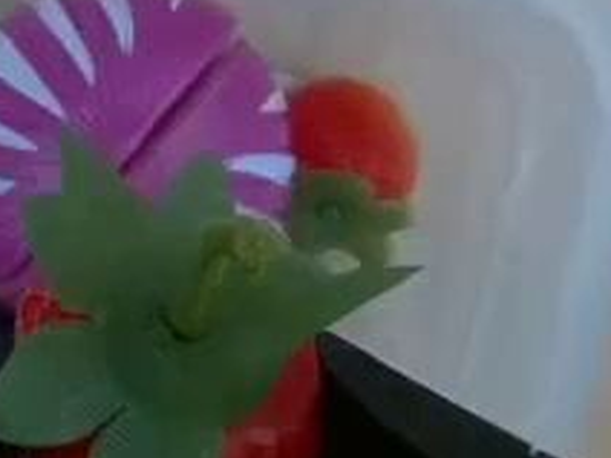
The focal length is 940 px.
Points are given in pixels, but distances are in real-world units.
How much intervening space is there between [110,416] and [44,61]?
0.061 meters

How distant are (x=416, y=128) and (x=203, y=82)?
0.206 feet

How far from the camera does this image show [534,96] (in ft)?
0.604

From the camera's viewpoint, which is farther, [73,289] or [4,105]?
[4,105]

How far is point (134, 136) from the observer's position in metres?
0.121

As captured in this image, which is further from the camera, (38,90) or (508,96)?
(508,96)

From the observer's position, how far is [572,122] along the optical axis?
18.7cm

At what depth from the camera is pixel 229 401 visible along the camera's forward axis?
82 millimetres

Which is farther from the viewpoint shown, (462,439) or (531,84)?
(531,84)

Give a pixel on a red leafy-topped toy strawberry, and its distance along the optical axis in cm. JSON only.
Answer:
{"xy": [154, 381], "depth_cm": 8.1}

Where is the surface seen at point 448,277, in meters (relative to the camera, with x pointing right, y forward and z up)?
(0.025, 0.186, -0.009)

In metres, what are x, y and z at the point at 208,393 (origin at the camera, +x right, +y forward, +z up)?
(-0.009, 0.081, -0.014)

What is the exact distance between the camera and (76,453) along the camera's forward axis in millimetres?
79

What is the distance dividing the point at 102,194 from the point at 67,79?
4.0cm

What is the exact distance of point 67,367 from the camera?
80mm

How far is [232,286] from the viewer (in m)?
0.085

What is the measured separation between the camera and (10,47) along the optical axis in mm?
122

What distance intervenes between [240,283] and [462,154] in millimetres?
104
